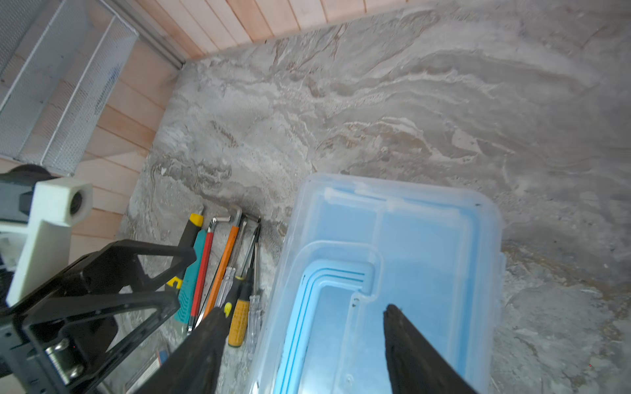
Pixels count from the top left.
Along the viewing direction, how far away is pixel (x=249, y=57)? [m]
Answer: 0.50 metres
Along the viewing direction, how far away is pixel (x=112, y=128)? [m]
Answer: 0.58 metres
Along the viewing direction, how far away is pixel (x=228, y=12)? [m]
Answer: 0.49 metres
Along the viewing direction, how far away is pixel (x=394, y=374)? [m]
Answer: 0.08 metres
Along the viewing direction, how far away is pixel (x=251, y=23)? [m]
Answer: 0.50 metres
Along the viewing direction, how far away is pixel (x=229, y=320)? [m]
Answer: 0.31 metres
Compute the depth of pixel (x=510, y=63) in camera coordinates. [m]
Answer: 0.26 metres
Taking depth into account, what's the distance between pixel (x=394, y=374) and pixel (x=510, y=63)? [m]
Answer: 0.34 metres
